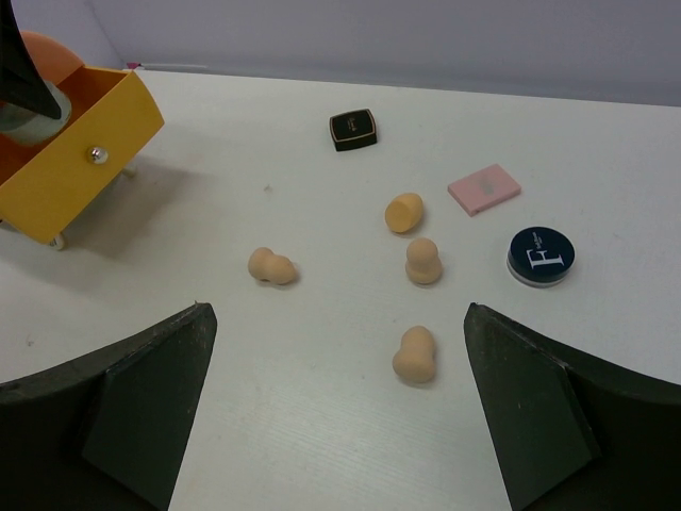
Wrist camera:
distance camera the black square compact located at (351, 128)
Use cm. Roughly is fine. Around 61 cm.
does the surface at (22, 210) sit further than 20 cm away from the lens yes
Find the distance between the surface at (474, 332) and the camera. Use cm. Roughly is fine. It's 14 cm away.
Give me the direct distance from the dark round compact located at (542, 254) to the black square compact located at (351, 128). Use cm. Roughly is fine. approx 32 cm
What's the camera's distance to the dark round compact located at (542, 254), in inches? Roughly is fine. The depth is 17 in.
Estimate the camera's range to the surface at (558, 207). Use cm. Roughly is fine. Approximately 49 cm.
